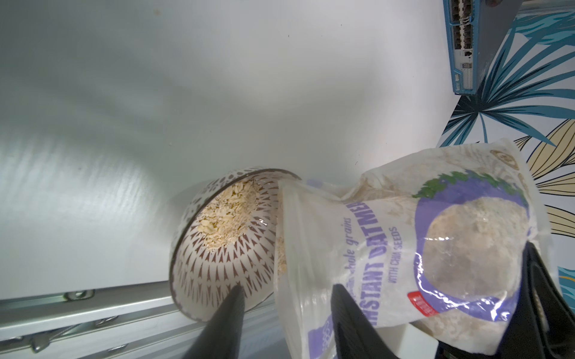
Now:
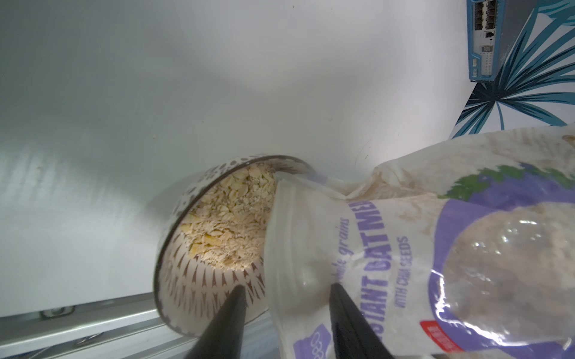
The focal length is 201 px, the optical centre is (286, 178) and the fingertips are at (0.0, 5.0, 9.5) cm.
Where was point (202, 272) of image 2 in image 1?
[206, 269]
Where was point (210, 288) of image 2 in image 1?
[213, 282]
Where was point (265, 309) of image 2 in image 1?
[261, 300]
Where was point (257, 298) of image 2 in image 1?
[255, 290]
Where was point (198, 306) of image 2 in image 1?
[204, 297]
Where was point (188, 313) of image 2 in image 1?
[196, 302]
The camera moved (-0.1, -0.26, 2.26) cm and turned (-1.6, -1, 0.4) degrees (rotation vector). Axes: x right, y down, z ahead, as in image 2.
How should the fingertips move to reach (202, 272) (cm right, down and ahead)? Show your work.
Match in image 1: (206, 269)
Lens distortion: small
Corrected for the turn = (206, 269) rotated by (1.6, 1, -0.4) degrees = (212, 262)
Shift in x = 212 - 202 = 10 px
Pixels from centre = 212 - 286 = -74 px
Depth = (focal length × move right - pixels from centre × move ahead) / shift = (201 × (-0.1) - (-74) × 2.26) / 10 = (-20.1 - (-167.24)) / 10 = 147.14 / 10 = 14.7 cm
Right of the camera ≈ -6.2 cm
Down from the camera ≈ 6.4 cm
From the fingertips = (right, down, depth) - fingertips = (-6.2, 6.4, 14.7) - (0.0, 5.0, 9.5) = (-6.2, 1.4, 5.2) cm
Between the fingers? no
